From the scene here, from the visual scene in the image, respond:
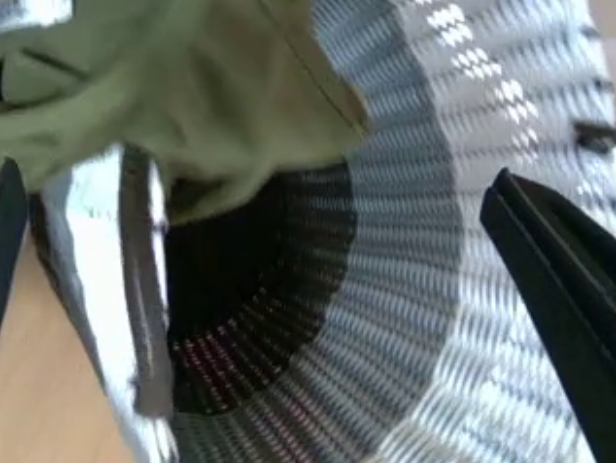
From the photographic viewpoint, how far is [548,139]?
1.393 feet

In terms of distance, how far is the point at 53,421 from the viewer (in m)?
0.691

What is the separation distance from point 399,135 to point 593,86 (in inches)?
5.75

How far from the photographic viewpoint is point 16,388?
659 mm

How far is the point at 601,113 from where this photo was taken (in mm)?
394

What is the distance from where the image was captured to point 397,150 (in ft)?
1.663

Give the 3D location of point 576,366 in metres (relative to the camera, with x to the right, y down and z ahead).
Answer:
(0.047, 0.024, 0.119)

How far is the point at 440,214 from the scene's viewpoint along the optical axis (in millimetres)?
484

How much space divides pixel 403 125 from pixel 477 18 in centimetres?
9.9

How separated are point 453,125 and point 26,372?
0.510 meters

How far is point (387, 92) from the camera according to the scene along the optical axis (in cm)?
49.4

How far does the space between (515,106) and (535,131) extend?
0.070 feet

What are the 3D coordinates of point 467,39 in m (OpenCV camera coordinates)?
(0.105, -0.129, 0.439)

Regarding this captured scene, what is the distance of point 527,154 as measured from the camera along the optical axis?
43.8 cm

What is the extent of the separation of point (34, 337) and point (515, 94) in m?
0.534

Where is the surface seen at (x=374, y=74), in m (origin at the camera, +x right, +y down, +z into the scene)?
(0.049, -0.121, 0.495)

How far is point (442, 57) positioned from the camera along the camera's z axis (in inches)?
18.03
